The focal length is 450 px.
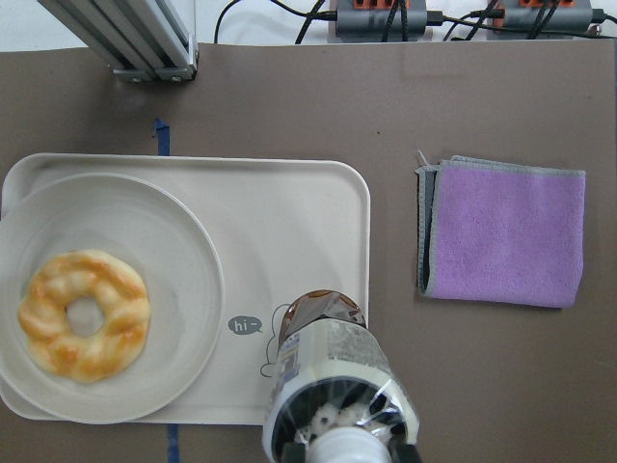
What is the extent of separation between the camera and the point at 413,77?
0.387 meters

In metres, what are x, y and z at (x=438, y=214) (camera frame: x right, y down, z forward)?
(0.109, -0.013, 0.377)

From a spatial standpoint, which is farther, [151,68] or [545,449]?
[545,449]

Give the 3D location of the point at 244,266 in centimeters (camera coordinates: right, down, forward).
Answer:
(-5.6, 3.1, 38.2)

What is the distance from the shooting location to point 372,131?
385 millimetres

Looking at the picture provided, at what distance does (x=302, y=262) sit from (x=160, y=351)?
14.0 centimetres

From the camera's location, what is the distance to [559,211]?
37.3cm

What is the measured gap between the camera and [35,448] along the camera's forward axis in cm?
37.8

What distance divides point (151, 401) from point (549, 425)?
0.336m

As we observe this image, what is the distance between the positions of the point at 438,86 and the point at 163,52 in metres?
0.227

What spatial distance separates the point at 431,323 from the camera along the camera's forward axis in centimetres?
38.5

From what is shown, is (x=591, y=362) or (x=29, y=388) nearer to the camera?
(x=29, y=388)

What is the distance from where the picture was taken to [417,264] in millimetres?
384

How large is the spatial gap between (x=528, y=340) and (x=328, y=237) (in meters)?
0.195

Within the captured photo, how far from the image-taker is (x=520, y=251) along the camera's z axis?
1.220 ft

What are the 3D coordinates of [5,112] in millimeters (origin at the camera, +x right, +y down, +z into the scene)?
(-261, -101, 380)

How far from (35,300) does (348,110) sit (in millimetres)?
297

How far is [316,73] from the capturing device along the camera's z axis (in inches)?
15.16

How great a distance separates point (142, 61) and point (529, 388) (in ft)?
1.370

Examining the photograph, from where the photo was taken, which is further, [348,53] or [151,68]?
[348,53]

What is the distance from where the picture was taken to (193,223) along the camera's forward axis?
0.355 m
